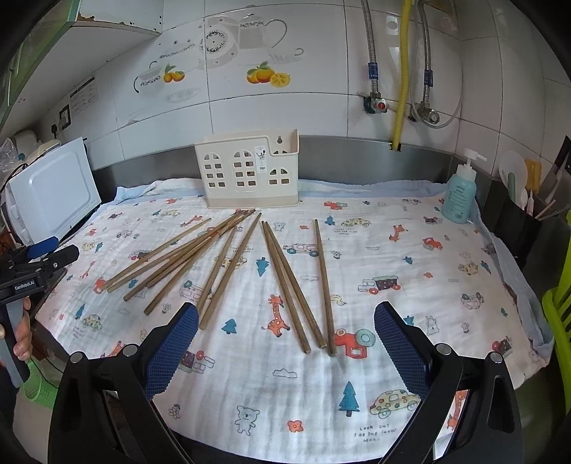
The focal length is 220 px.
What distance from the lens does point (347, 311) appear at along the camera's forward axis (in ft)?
0.75

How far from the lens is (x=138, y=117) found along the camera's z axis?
0.44m

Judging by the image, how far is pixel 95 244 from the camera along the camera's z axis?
353 mm

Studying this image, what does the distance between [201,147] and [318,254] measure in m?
0.28

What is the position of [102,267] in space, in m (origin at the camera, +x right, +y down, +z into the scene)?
(-0.329, 0.045, 0.293)

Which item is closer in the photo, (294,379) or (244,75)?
(294,379)

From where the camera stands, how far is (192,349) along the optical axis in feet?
0.64

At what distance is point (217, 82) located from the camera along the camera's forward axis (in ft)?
1.32

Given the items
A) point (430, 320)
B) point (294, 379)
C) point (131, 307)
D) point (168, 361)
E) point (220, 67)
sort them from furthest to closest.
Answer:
point (220, 67), point (131, 307), point (430, 320), point (294, 379), point (168, 361)

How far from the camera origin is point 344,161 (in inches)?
19.00

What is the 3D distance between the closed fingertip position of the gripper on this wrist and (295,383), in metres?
0.10

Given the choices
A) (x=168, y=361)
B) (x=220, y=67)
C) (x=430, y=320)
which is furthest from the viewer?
(x=220, y=67)

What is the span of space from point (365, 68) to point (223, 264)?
1.671 feet

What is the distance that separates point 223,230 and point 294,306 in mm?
185

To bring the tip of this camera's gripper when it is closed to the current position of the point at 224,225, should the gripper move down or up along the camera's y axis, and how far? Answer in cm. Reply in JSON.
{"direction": "up", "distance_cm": 6.7}

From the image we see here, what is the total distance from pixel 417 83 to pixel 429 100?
0.228ft

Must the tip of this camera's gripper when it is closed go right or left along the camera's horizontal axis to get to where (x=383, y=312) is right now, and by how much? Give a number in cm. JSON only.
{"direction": "right", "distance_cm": 4.7}

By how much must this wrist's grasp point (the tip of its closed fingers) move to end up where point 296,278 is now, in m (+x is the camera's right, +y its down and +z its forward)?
(0.013, 0.009, 0.144)

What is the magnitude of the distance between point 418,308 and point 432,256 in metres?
0.11

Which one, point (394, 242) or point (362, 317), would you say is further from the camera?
point (394, 242)

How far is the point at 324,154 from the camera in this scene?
47.7 cm

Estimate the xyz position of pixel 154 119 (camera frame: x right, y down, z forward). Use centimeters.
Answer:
(-35.7, -33.9, 45.3)

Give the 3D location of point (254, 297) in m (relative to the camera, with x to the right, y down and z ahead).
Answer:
(-0.035, 0.064, 0.251)

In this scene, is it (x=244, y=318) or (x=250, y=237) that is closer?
(x=244, y=318)

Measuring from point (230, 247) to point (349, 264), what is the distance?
17.7 centimetres

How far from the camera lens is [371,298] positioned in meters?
0.24

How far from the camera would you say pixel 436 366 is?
54 mm
